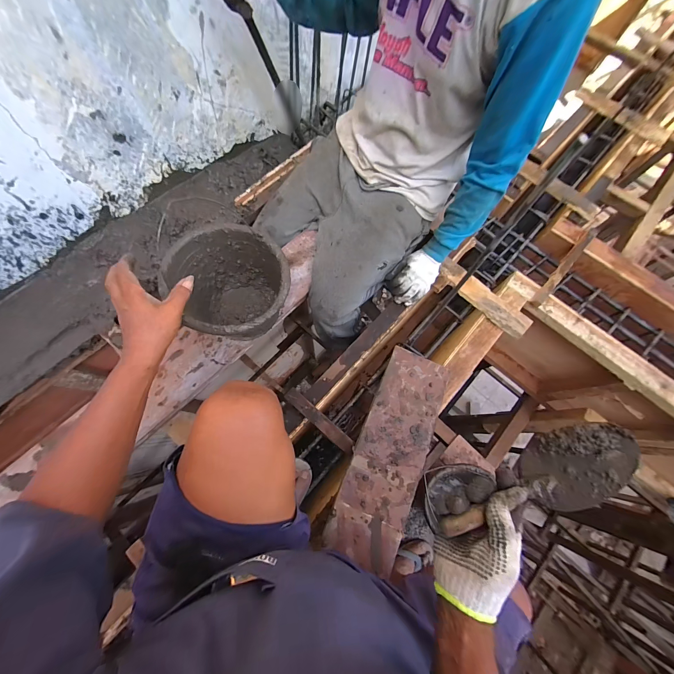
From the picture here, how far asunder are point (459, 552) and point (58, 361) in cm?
92.4

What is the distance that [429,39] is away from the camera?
0.46 m

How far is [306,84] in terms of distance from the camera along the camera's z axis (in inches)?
37.31

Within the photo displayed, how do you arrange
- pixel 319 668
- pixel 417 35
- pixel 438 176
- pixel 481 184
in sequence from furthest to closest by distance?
pixel 438 176 → pixel 481 184 → pixel 417 35 → pixel 319 668

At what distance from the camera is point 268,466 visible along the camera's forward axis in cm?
35.1

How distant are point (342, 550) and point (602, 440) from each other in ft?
1.55

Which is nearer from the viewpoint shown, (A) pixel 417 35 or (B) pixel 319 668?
(B) pixel 319 668

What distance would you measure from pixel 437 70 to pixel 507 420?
45.33 inches

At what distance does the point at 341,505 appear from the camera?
57.6cm

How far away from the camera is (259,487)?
353 millimetres

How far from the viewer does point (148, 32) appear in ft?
1.97

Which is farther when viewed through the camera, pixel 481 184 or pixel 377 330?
pixel 377 330

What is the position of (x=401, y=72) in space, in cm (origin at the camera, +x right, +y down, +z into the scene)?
(12.0, -49.5, 53.2)

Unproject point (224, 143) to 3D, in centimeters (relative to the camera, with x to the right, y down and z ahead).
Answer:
(-35.7, -61.4, 90.3)

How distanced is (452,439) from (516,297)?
0.56 m

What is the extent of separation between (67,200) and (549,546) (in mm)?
3068

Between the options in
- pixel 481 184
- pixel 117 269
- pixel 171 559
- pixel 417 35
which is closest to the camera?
pixel 171 559

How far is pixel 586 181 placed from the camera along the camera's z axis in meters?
1.00

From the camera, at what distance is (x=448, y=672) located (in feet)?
1.03

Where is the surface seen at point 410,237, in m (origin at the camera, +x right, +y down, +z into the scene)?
(0.179, -0.242, 0.689)

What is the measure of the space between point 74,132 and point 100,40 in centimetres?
18.6

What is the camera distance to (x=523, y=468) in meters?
0.40
